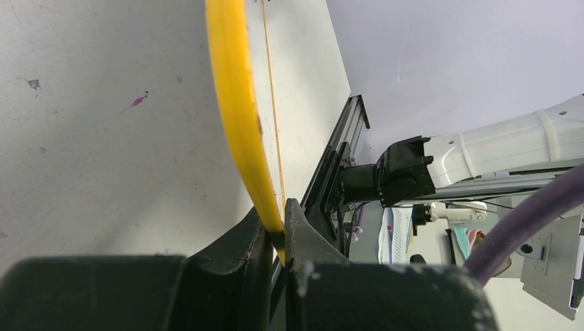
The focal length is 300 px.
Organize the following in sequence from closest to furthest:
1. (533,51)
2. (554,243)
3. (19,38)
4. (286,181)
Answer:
(19,38)
(286,181)
(533,51)
(554,243)

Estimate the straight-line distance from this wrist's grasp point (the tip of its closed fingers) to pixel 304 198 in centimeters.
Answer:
24.1

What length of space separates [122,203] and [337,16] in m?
0.61

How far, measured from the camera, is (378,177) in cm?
46.2

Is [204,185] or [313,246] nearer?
[313,246]

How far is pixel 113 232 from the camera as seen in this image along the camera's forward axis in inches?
6.42

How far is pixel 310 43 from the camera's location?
0.47m

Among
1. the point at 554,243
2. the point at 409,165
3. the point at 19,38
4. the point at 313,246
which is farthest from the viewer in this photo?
the point at 554,243

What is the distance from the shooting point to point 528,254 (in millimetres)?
721

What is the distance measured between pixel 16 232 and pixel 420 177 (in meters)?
0.42

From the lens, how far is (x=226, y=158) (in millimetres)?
257

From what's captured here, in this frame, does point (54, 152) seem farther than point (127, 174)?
No

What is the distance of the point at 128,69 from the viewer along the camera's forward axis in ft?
0.60

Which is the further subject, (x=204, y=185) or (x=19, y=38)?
(x=204, y=185)

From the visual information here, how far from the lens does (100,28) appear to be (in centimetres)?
17.0

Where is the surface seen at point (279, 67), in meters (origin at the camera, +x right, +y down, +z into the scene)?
(-0.013, -0.127, 0.370)

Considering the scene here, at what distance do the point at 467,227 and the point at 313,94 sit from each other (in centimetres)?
268.4

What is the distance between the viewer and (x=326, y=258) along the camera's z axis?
0.08 metres

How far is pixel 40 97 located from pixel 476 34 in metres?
0.69

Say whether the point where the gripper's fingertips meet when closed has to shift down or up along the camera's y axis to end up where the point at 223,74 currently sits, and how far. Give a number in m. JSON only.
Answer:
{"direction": "up", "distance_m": 0.036}

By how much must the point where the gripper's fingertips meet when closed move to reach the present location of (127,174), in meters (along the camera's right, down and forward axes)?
(-0.091, -0.014, 0.025)

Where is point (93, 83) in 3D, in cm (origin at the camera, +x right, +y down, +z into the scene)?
(-10.9, -4.7, 16.3)

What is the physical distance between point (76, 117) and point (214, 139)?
105mm

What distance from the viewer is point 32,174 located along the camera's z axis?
0.438 ft

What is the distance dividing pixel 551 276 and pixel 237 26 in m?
0.87

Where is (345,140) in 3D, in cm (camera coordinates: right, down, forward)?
(10.7, -5.6, 58.0)

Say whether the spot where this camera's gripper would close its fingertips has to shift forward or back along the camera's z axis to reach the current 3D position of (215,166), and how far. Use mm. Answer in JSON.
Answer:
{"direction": "forward", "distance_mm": 94}
